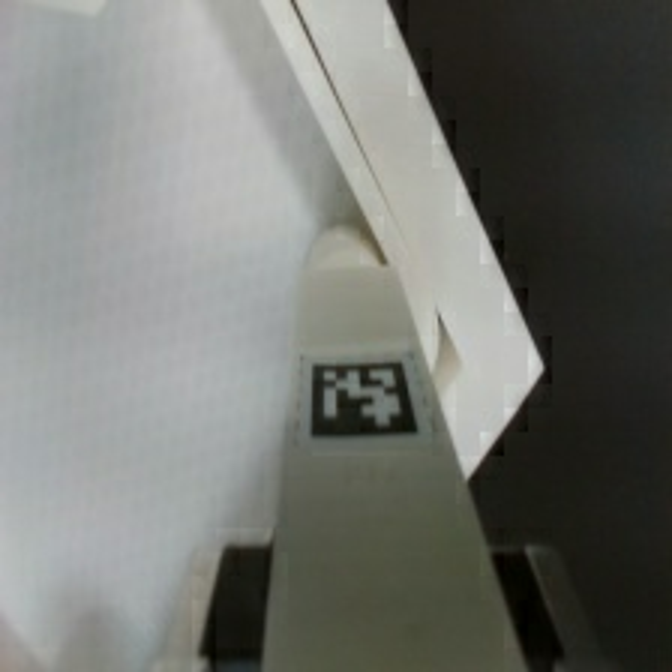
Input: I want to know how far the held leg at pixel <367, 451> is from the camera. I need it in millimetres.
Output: It's 80mm away.
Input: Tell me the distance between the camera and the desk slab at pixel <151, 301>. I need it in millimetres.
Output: Roughly 174mm.
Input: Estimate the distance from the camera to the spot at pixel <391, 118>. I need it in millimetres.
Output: 143mm or so.
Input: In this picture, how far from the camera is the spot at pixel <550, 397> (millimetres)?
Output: I'd estimate 190mm.
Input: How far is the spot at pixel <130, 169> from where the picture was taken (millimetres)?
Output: It's about 166mm away.
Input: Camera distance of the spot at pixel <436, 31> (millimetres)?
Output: Approximately 164mm.
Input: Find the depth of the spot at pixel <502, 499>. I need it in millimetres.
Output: Roughly 196mm from the viewpoint.
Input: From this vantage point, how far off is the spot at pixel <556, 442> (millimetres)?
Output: It's roughly 193mm from the lens.
